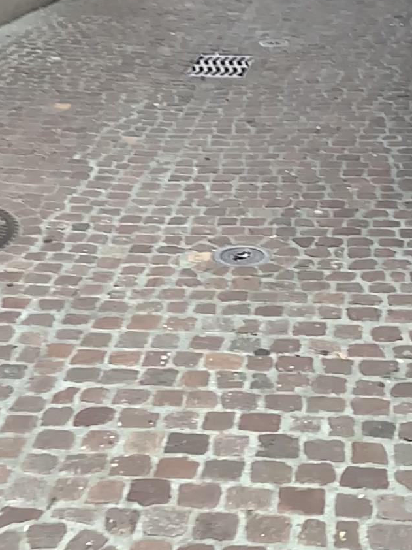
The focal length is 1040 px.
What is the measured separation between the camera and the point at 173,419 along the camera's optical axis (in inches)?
111

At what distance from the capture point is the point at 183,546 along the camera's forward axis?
91.4 inches

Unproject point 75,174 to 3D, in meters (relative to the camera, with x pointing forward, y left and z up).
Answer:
(4.78, 0.61, 0.47)

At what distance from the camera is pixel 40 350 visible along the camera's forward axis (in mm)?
3204

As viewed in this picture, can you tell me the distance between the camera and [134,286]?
3.63 meters

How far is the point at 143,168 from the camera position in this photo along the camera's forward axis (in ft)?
15.9

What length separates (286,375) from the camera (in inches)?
119

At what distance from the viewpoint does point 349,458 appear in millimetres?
2605

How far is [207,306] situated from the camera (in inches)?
137

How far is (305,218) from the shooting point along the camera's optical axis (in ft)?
13.8
